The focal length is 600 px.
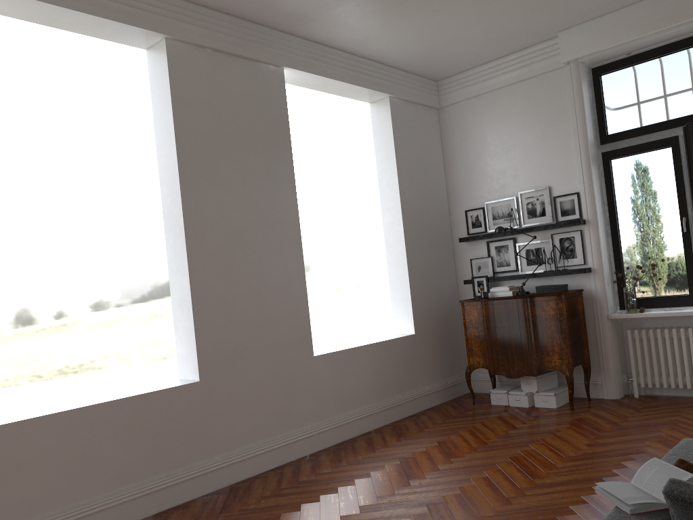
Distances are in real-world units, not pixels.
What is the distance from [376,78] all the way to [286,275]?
106 inches

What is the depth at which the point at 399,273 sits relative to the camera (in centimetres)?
703

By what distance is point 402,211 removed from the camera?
699 centimetres

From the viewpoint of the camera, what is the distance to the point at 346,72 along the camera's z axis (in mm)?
6430

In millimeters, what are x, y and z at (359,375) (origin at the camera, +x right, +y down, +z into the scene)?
(132, 1182, 6140)

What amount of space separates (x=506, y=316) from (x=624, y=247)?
4.95 feet

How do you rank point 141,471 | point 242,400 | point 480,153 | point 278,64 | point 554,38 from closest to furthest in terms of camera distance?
point 141,471
point 242,400
point 278,64
point 554,38
point 480,153

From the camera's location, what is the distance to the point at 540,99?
6860mm

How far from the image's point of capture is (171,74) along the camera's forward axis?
4.89m

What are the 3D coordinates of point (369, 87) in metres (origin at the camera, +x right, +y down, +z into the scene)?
(0.26, -1.92, 6.71)

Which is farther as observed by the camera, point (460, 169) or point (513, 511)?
point (460, 169)

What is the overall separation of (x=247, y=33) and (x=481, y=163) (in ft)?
10.8

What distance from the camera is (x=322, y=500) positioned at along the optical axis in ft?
14.0

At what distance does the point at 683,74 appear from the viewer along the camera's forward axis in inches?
242

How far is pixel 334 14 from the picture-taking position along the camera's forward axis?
219 inches

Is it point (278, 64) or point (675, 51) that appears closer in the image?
point (278, 64)

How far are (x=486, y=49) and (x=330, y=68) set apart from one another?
6.19ft

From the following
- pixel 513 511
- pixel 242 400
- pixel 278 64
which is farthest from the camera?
pixel 278 64

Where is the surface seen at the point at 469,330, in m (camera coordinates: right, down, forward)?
(1.41, 0.81, 6.85)

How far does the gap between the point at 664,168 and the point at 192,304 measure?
16.2 ft

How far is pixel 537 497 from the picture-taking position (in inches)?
153

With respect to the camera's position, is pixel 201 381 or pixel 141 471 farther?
pixel 201 381

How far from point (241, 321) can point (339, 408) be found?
1.46m
